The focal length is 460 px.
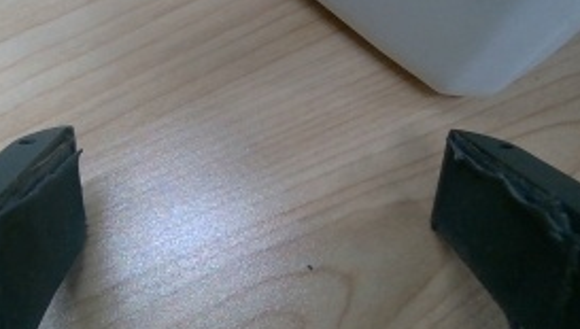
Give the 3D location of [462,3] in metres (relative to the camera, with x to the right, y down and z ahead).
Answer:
(0.036, -0.034, 0.102)

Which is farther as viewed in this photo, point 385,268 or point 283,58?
point 283,58

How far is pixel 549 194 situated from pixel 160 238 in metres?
0.073

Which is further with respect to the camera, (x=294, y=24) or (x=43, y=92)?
(x=294, y=24)

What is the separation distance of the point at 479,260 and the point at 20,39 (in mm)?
122

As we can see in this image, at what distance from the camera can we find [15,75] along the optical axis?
0.366 feet

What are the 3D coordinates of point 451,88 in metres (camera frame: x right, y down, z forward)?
(0.039, -0.019, 0.118)

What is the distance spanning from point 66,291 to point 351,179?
0.069 m

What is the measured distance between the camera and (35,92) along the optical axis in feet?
0.362

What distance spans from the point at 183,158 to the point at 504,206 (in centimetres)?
6.7

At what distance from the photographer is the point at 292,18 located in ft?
0.433

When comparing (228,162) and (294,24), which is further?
(294,24)

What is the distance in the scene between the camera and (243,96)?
118 mm

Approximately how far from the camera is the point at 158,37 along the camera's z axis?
12.3 centimetres

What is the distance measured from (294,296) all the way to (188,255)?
24 mm

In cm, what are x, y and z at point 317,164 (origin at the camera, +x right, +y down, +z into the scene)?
(0.6, 0.0, 11.3)

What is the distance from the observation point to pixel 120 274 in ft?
0.309

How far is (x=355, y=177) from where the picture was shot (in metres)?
0.113

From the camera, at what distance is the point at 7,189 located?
0.065m

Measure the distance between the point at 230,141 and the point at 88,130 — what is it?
35 millimetres

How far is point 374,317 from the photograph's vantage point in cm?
9.9
